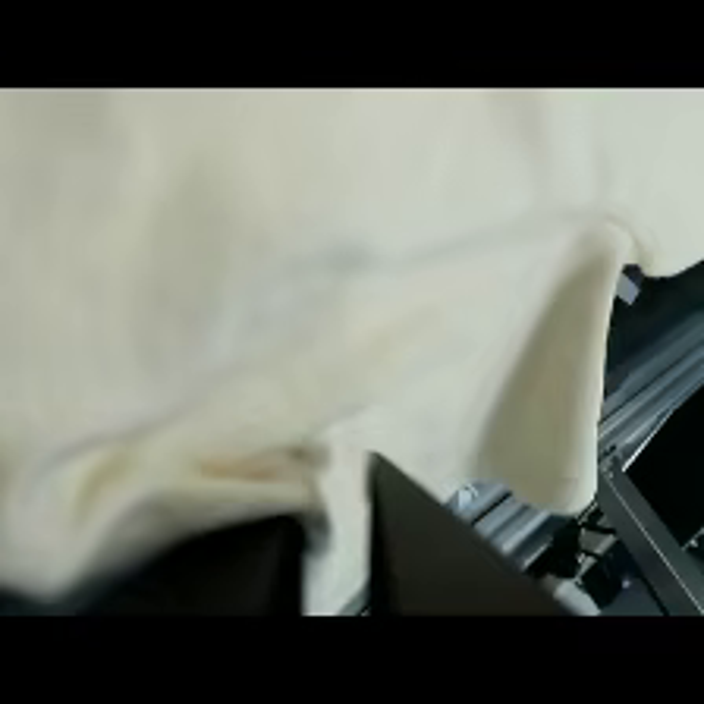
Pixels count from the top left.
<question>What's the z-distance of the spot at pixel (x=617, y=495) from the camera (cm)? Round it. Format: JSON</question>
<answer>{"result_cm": 49}</answer>
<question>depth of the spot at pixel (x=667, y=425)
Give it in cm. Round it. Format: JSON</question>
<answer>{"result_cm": 58}</answer>
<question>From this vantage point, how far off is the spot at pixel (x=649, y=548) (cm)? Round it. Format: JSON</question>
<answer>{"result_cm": 47}</answer>
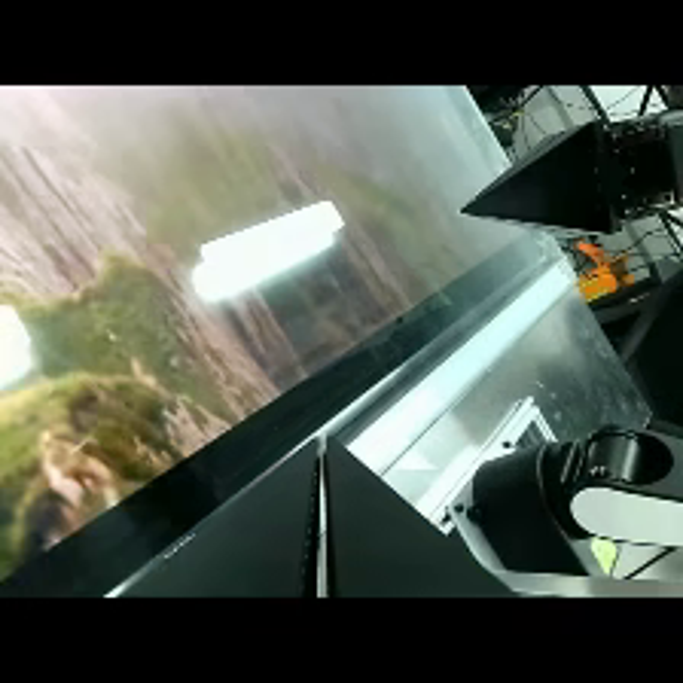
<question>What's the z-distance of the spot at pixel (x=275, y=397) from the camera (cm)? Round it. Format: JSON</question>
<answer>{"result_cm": 59}</answer>
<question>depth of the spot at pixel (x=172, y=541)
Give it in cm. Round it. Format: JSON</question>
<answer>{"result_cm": 48}</answer>
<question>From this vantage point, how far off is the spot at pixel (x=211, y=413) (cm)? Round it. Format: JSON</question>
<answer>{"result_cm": 54}</answer>
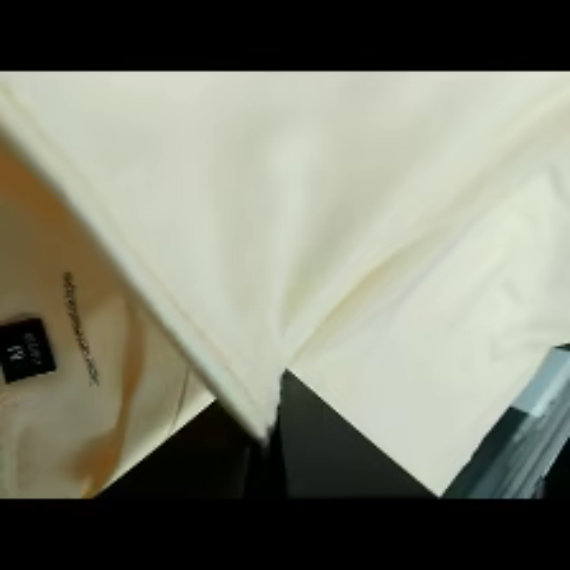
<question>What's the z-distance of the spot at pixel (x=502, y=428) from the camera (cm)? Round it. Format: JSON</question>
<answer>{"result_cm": 59}</answer>
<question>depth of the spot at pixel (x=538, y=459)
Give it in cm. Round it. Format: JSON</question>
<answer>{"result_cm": 70}</answer>
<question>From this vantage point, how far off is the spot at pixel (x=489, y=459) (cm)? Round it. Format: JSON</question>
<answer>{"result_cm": 59}</answer>
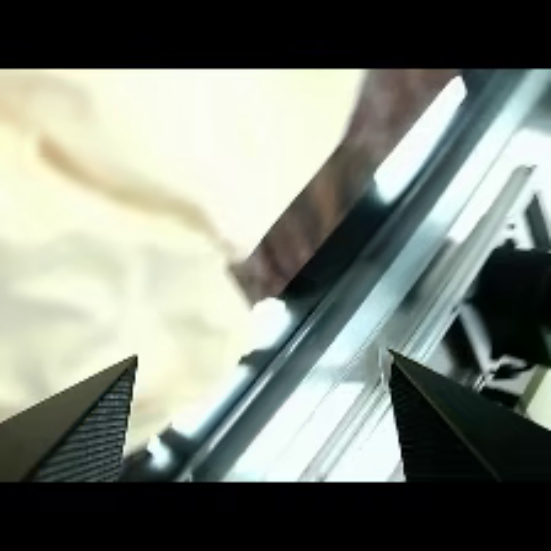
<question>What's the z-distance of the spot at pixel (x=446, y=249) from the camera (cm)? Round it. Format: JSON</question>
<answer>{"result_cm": 64}</answer>
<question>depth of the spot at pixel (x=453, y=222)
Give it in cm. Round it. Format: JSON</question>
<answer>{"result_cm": 64}</answer>
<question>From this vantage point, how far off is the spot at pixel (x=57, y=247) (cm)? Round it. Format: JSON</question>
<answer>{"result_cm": 35}</answer>
